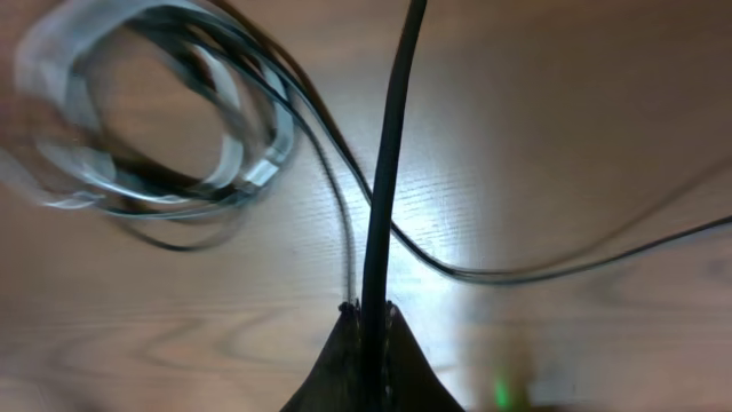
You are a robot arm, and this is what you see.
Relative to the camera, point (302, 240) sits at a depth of 0.286 m.
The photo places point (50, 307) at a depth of 0.359 m.
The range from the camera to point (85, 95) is 0.243 m.
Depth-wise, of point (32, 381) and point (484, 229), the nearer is point (484, 229).
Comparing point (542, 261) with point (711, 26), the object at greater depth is point (542, 261).
